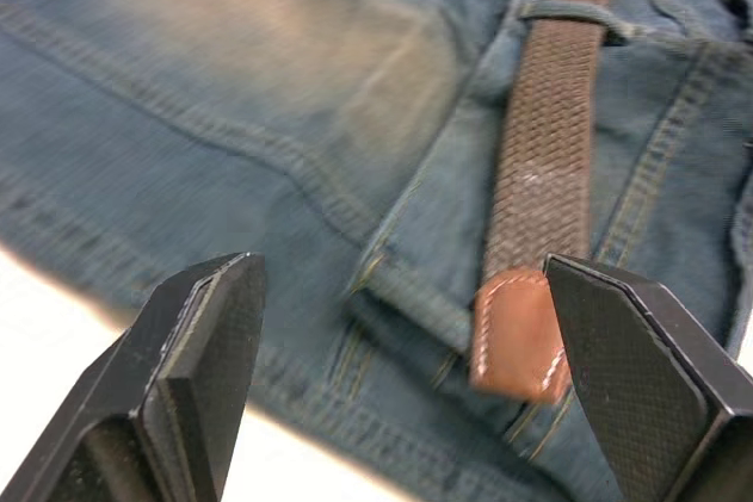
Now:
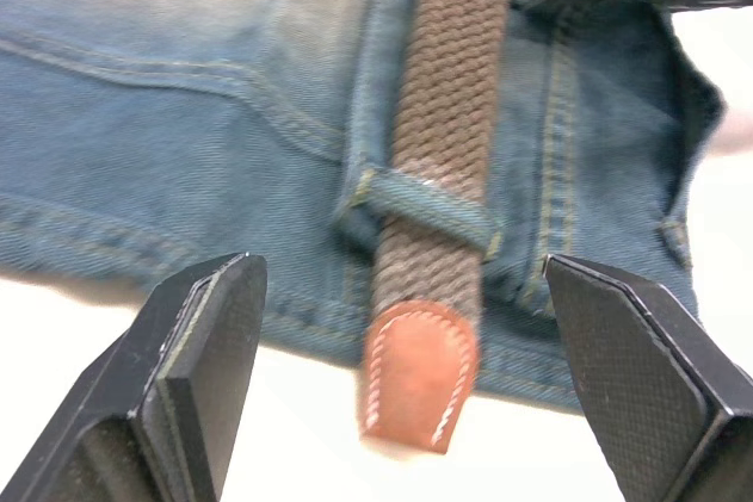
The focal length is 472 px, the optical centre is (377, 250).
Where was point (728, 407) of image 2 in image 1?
on the gripper
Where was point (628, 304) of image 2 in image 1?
on the gripper
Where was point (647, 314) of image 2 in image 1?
on the gripper
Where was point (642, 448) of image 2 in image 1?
on the gripper
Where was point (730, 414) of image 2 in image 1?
on the gripper
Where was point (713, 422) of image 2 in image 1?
on the gripper
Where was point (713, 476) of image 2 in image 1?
on the gripper
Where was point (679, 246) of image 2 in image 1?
out of view
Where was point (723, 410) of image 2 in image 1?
on the gripper
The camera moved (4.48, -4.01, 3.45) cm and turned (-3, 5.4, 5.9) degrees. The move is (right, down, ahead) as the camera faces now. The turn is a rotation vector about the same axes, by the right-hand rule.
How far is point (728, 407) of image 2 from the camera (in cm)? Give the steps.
Same point in image 1: it moves with the camera, so can't triangulate
Depth by eye ~ 5.5 cm
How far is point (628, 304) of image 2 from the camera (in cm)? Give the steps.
Same point in image 1: it moves with the camera, so can't triangulate
Depth by eye ~ 7.1 cm
